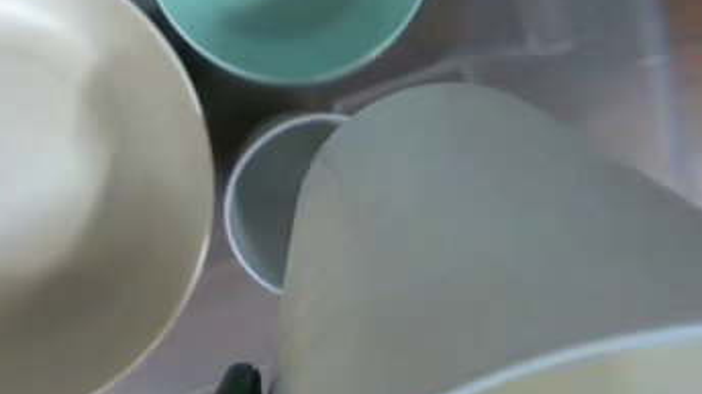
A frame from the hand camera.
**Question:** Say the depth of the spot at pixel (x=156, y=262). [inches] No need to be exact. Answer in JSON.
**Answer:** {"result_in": 11}

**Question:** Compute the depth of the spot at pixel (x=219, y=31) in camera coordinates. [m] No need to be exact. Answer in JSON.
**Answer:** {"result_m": 0.29}

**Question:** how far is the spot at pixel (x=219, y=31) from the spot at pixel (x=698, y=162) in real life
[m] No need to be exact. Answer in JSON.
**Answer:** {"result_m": 0.29}

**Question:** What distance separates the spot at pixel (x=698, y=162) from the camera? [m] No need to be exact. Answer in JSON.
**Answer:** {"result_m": 0.41}

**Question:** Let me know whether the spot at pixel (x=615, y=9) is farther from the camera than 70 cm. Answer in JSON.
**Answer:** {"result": false}

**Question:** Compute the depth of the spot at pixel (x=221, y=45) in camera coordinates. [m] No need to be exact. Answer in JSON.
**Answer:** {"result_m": 0.28}

